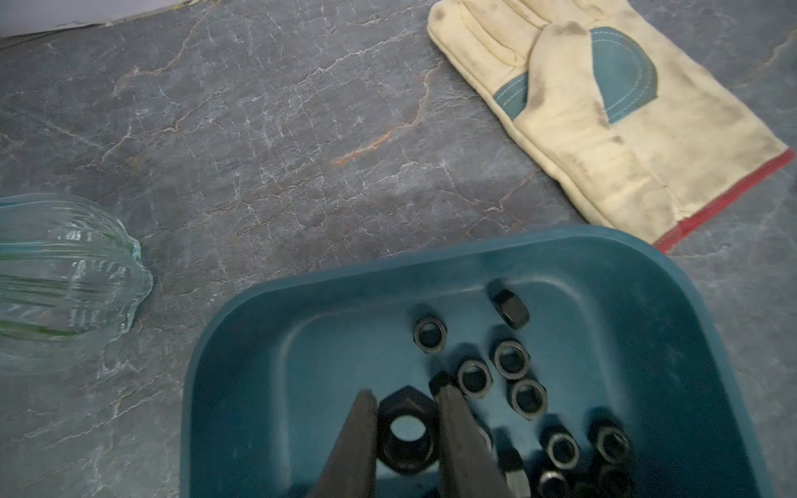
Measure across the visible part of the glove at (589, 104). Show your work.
Real size ~ 13.5 cm
Edge pixels: (535, 160), (660, 33)
Apparent size = sqrt((660 - 535)**2 + (160 - 33)**2) = 178 px
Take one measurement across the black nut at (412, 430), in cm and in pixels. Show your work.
Real size ~ 1.6 cm
Edge pixels: (377, 430), (437, 430)
Apparent size = 437 - 377 = 60 px
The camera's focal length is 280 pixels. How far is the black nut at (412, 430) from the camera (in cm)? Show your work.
Distance = focal length * real size / apparent size = 280 * 1.6 / 60 = 7.5 cm
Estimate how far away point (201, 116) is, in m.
0.25
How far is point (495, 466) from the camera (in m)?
0.06
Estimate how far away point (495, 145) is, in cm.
21.5
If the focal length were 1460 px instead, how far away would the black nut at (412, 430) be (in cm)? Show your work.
Distance = focal length * real size / apparent size = 1460 * 1.6 / 60 = 38.9 cm
